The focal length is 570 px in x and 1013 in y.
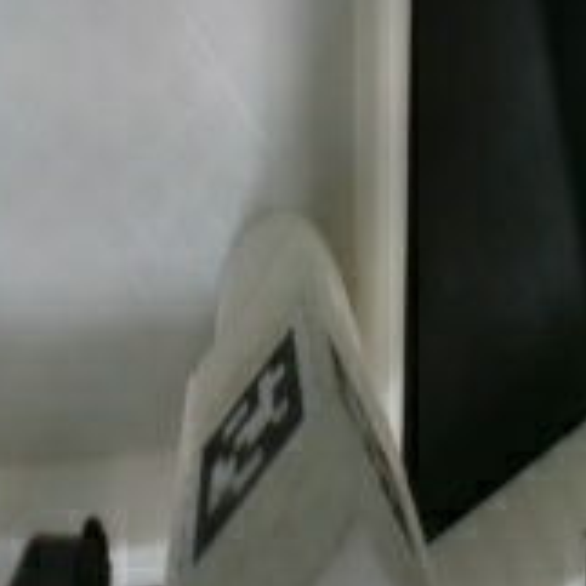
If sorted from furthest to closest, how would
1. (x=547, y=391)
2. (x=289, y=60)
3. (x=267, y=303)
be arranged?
(x=547, y=391) > (x=289, y=60) > (x=267, y=303)

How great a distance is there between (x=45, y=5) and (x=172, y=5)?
0.028 meters

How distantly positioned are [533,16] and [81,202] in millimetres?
114

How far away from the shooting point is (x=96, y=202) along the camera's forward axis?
5.47 inches

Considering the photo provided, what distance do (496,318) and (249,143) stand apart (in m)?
0.073

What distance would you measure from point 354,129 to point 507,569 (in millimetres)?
77

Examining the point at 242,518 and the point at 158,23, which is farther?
the point at 158,23

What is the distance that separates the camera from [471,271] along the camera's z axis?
0.154 m

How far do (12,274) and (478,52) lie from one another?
118 mm

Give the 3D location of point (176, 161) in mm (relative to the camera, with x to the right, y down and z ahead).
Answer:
(-28, -18, 139)

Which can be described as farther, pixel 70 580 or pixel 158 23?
pixel 158 23

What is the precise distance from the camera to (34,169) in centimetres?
13.7

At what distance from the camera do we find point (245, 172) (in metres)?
0.141

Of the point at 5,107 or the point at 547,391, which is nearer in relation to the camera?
the point at 5,107

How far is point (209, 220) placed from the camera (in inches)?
5.59

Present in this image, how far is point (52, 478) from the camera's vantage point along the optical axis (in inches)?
5.91

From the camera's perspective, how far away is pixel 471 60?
0.469 feet

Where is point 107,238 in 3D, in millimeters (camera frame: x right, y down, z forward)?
(-45, -7, 141)

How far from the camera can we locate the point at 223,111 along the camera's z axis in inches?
5.41

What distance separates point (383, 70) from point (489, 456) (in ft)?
0.234

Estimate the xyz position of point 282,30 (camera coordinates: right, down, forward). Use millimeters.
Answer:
(-3, -35, 135)

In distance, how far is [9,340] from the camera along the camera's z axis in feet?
0.471

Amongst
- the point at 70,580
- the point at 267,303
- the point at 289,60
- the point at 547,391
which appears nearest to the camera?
the point at 70,580
